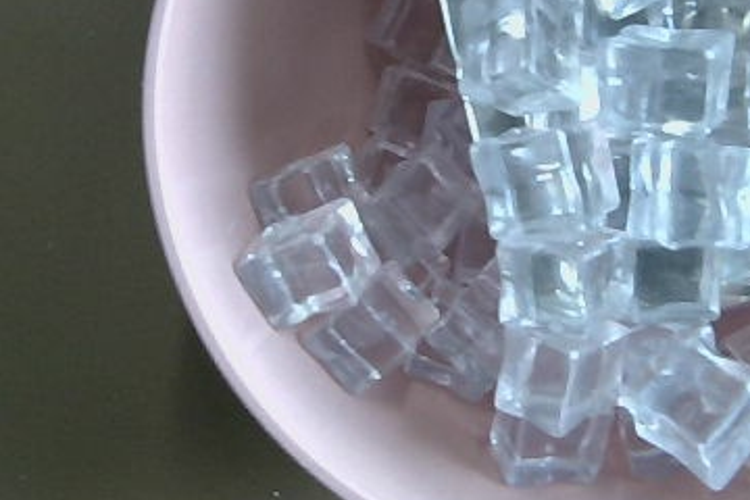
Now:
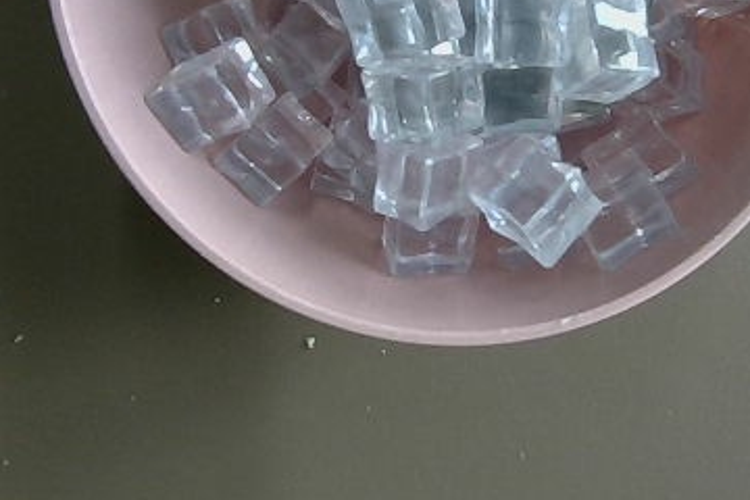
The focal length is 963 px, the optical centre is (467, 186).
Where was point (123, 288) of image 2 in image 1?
[169, 477]
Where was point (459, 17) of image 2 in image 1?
[614, 186]
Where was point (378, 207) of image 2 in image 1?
[499, 402]
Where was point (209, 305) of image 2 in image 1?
out of view
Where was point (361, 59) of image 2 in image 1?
[496, 230]
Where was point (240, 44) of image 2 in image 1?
[345, 206]
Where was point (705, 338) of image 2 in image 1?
out of view
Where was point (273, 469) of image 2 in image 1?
out of view
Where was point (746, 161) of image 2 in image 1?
out of view
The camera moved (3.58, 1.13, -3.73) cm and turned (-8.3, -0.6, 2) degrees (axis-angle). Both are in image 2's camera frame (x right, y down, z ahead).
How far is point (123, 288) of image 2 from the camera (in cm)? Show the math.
In image 1: (169, 477)
Lens distortion: small
Without the rotation = (169, 477) rotated by (8.3, 0.6, -2) degrees = (197, 339)
Disparity in x = 197 - 123 = 74 px
Pixels from centre = 197 - 467 = -270 px
Depth = (focal length · move right - pixels from centre · move ahead) / disparity = (963 · 3.58 - (-270) · (-3.73)) / 74 = (3447.54 - 1007.1) / 74 = 2440.44 / 74 = 33.0 cm
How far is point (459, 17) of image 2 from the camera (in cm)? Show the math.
In image 1: (614, 186)
Lens distortion: small
Without the rotation = (614, 186) rotated by (8.3, 0.6, -2) degrees = (623, 40)
Disparity in x = 623 - 459 = 164 px
Pixels from centre = 623 - 467 = 156 px
Depth = (focal length · move right - pixels from centre · move ahead) / disparity = (963 · 3.58 - 156 · (-3.73)) / 164 = (3447.54 - (-581.88)) / 164 = 4029.42 / 164 = 24.6 cm
